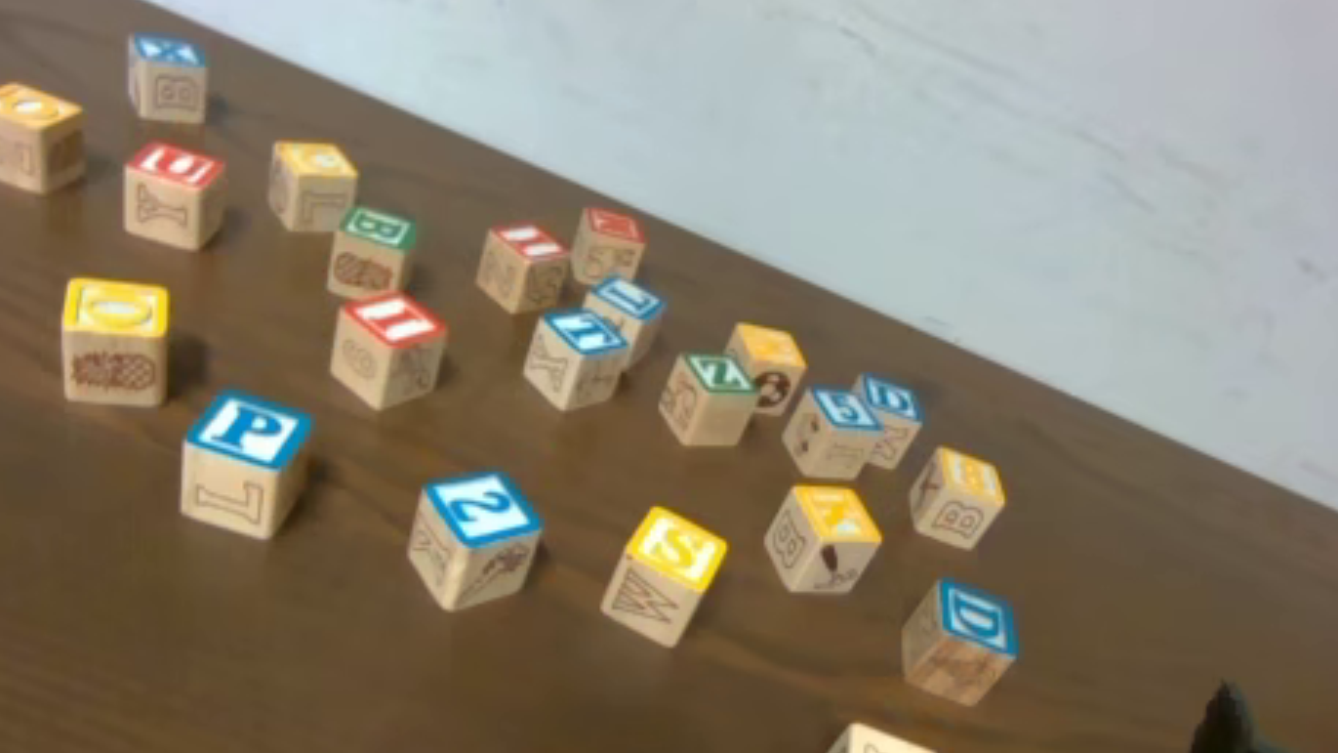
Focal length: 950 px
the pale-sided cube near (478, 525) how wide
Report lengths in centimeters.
about 4.5 centimeters
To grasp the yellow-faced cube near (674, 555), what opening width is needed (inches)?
about 1.1 inches
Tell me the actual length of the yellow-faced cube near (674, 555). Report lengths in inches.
about 1.6 inches
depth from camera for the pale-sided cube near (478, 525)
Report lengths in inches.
about 11.7 inches
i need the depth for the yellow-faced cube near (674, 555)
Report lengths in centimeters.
about 31.9 centimeters
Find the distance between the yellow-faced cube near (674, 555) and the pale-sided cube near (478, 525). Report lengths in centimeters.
about 6.6 centimeters
